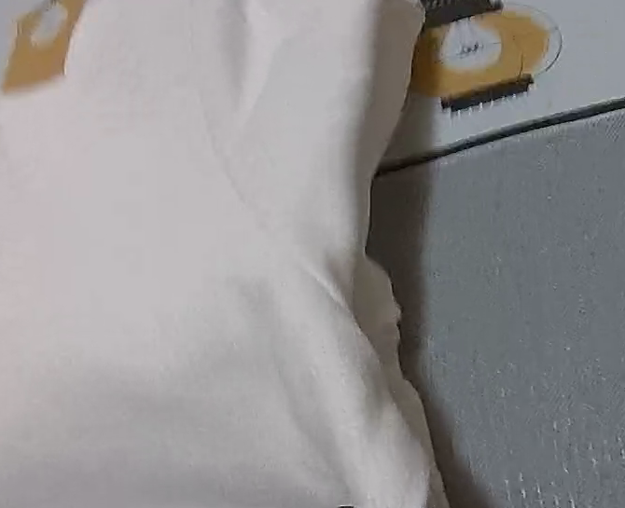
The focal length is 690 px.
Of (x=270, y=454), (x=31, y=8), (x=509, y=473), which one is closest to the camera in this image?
(x=270, y=454)

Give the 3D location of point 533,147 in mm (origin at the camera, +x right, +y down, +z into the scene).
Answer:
(74, -38, 229)

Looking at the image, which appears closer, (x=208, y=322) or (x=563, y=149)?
(x=208, y=322)

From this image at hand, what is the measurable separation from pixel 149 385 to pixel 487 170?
0.13 meters

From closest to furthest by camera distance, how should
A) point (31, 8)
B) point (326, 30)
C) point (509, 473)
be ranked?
point (509, 473) → point (326, 30) → point (31, 8)

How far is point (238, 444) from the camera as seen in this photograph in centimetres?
15.9

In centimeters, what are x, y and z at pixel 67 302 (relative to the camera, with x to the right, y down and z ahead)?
(-7.7, 1.3, 21.0)

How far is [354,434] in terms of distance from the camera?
13.4 cm

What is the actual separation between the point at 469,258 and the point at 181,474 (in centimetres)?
11.2

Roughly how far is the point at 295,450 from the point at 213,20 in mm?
154

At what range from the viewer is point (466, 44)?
0.872 feet

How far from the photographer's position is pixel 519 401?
189 millimetres

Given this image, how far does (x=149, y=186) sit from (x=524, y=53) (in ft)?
0.48

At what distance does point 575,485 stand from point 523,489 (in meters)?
0.01

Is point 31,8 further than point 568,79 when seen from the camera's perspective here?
Yes

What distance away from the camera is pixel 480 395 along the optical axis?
195mm

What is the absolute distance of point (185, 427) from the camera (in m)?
0.17

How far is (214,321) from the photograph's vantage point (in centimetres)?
16.4

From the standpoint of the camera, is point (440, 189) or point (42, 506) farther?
point (440, 189)

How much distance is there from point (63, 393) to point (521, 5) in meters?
0.22

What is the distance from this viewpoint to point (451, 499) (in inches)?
7.23

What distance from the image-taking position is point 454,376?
7.90 inches

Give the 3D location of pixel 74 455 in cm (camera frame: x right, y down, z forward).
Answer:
(-7.2, 5.7, 19.3)
